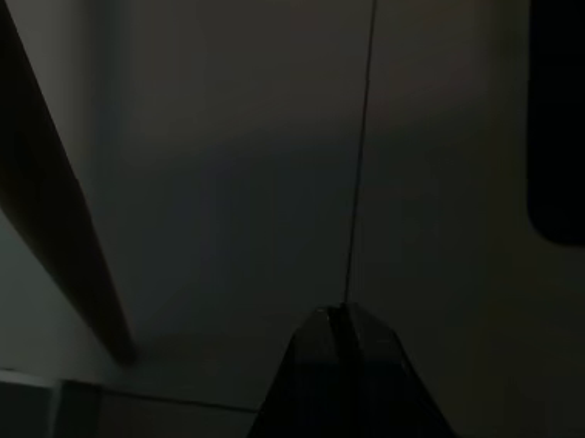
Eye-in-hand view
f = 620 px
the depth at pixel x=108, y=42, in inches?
32.5 in
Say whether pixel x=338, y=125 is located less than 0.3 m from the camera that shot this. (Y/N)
N
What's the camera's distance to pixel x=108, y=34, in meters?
0.829 m
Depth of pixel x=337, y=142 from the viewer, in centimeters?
75.1 cm
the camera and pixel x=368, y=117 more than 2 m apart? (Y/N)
N
